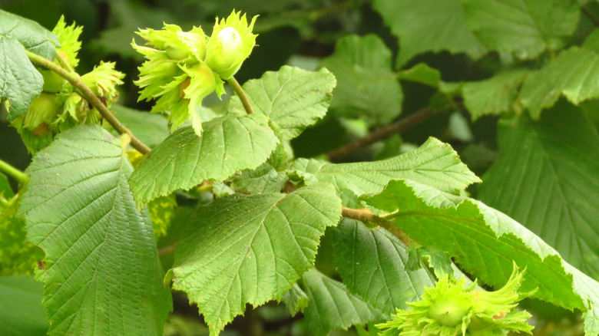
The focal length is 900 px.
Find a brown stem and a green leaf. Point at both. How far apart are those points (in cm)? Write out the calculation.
Brown stem: at (90, 98), depth ≈ 33.0 cm
Green leaf: at (394, 168), depth ≈ 33.2 cm
Difference in the image plane ≈ 11.4 cm
Depth difference = 33.2 - 33.0 = 0.2 cm
Distance = √(difference in the image plane² + depth difference²) = √(11.4² + 0.2²) = 11.4 cm
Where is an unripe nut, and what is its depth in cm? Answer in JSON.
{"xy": [449, 310], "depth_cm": 27.4}
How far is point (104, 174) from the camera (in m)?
0.326
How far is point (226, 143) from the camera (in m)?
0.304
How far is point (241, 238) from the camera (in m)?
0.302
